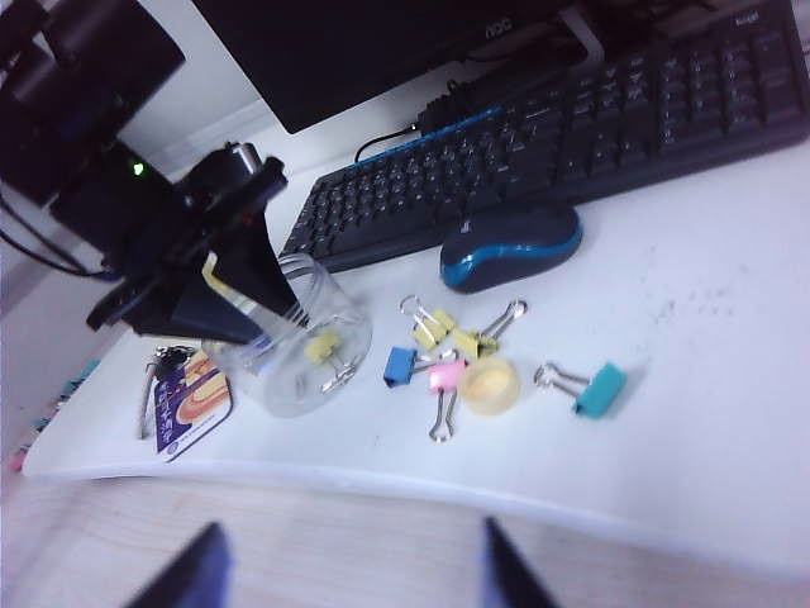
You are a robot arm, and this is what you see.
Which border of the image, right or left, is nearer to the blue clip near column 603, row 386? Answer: right
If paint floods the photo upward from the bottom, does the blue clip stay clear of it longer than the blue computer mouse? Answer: no
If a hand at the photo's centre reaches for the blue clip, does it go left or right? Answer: right
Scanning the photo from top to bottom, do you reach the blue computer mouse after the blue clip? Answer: no
